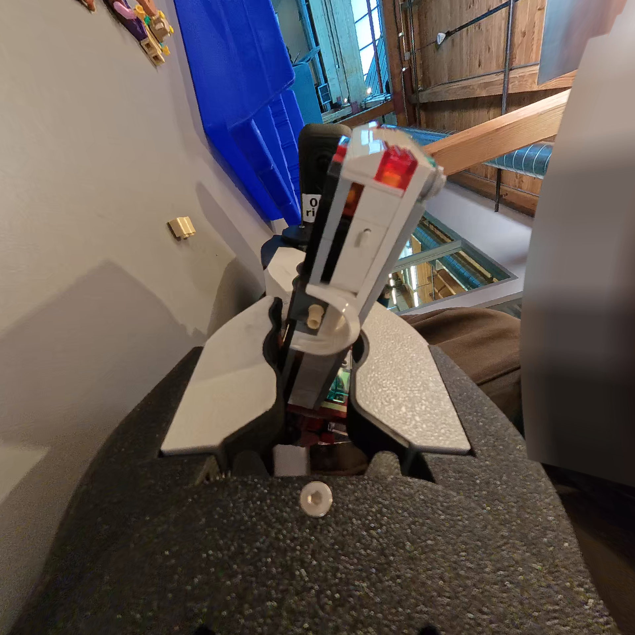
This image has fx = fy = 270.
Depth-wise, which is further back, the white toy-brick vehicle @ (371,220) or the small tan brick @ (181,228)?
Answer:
small tan brick
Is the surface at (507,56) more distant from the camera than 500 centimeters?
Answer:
No
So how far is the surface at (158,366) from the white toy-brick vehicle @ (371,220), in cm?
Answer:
11.0
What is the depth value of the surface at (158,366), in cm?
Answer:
11.9
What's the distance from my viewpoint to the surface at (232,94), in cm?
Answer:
26.0
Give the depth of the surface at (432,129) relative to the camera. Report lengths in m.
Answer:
4.598
